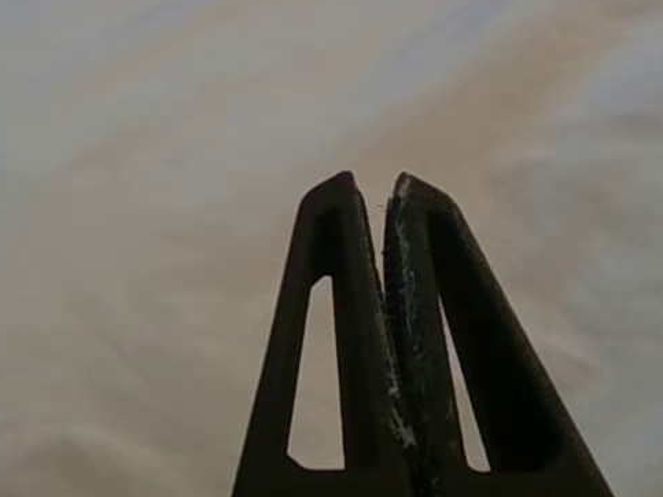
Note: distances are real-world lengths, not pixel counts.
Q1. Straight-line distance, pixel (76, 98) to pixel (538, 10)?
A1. Around 18.1 cm

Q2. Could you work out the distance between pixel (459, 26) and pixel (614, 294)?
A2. Around 12.4 cm

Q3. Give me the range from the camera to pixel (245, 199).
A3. Around 31.4 cm

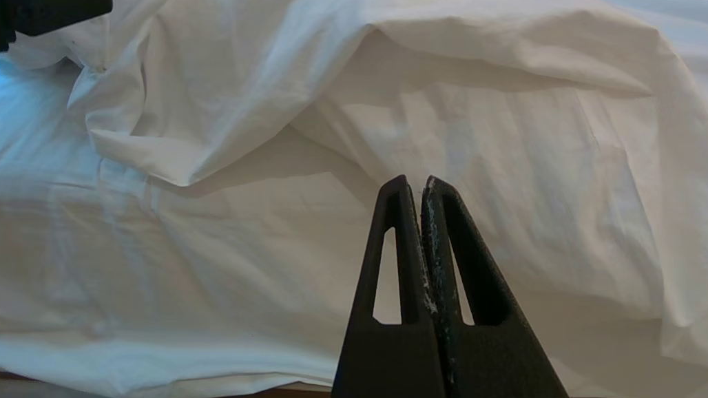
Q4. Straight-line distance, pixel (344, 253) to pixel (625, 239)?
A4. Around 21.2 cm

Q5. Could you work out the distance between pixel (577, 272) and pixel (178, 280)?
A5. Around 35.9 cm

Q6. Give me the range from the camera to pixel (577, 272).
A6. Around 27.6 cm

